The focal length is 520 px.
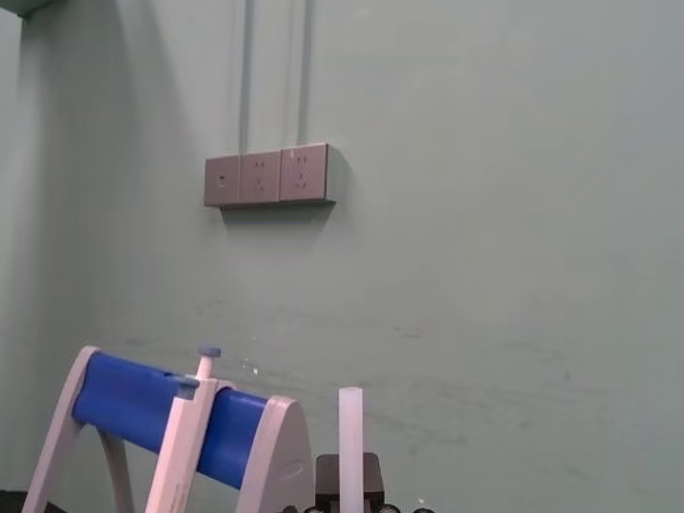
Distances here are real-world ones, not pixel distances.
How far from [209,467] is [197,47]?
853 millimetres

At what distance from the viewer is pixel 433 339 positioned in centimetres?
72.4

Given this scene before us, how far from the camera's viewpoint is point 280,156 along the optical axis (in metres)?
0.834

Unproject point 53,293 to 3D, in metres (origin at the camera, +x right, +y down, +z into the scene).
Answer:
(-0.710, 0.090, 1.228)

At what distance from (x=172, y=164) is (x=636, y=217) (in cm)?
80.2

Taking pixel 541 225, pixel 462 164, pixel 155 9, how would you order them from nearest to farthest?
pixel 541 225 → pixel 462 164 → pixel 155 9

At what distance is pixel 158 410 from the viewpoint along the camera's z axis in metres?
0.451

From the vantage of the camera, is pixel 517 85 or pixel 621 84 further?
pixel 517 85

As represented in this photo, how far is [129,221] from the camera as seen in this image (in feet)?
3.565

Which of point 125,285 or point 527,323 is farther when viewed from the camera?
point 125,285

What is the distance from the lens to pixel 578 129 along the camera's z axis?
0.649 m

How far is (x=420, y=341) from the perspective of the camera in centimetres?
73.3

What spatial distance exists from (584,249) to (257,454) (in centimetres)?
47.0

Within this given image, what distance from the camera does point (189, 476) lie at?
0.385 m

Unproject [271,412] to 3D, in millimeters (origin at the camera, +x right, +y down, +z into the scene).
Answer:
(-52, 115, 373)

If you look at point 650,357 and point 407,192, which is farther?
point 407,192

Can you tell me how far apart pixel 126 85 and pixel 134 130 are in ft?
0.353

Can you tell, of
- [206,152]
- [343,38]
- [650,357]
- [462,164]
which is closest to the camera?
[650,357]

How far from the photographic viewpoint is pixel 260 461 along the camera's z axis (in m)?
0.359

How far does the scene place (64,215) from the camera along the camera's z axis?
4.000 feet

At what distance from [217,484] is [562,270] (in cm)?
67.9

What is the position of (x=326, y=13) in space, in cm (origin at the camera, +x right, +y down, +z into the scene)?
(-2.6, -39.1, 85.0)

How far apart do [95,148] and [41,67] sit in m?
0.350
